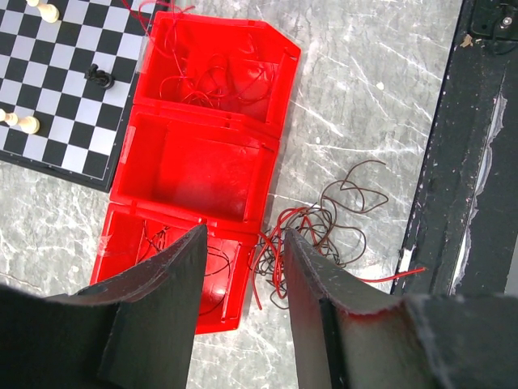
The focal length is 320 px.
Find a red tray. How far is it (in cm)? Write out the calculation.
Pixel: (211, 49)
Edge pixels: (147, 50), (291, 85)
Size in the image = √((291 - 147)² + (85 - 50)²) = 148 px
Physical size ≈ 18.2 cm
Distance from the camera = focal length · physical size / size in the image = 320 · 18.2 / 148 = 39.4 cm
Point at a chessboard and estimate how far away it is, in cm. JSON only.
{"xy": [45, 57], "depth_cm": 47.6}
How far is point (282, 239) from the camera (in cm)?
41.6
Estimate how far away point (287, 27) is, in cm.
43.7
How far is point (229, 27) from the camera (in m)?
0.373
